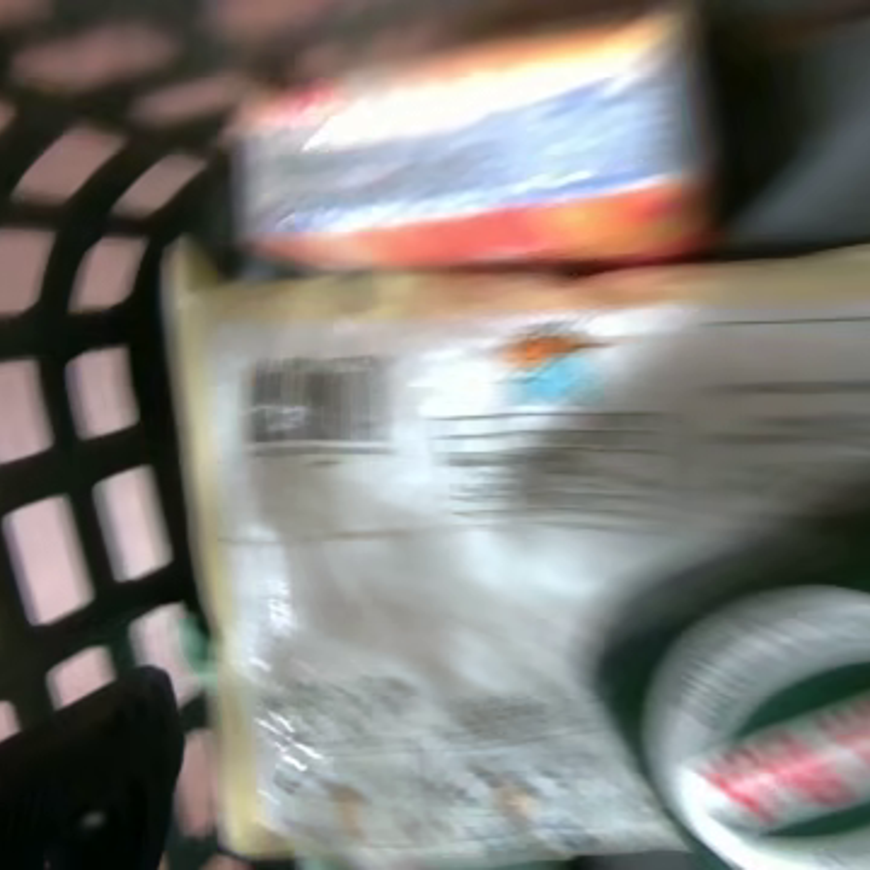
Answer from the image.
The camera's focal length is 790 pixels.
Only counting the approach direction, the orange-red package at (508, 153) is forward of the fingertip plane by 4.4 centimetres.
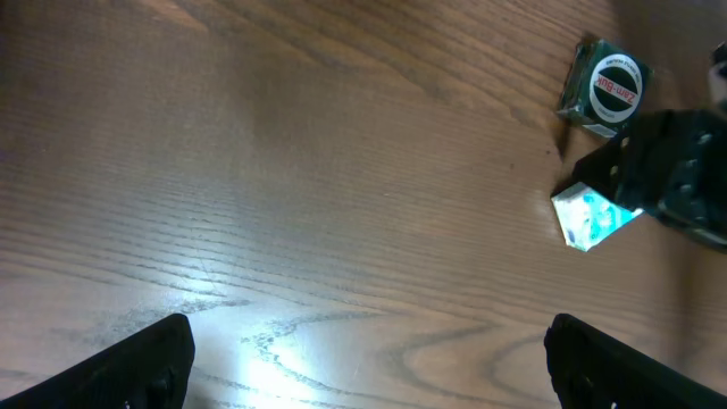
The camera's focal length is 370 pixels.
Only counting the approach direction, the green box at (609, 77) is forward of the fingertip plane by 25.2 centimetres.
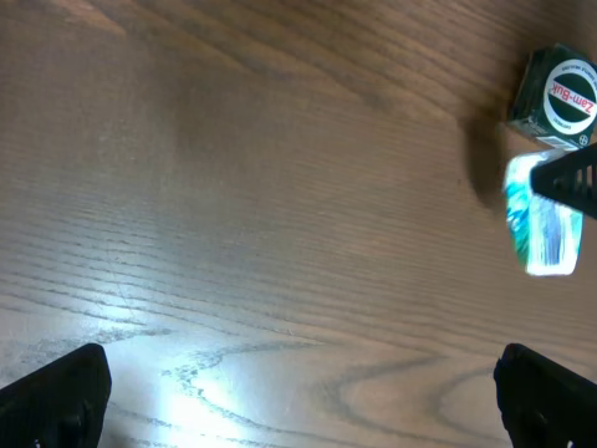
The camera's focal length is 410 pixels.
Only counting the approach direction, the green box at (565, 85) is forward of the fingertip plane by 25.2 centimetres.
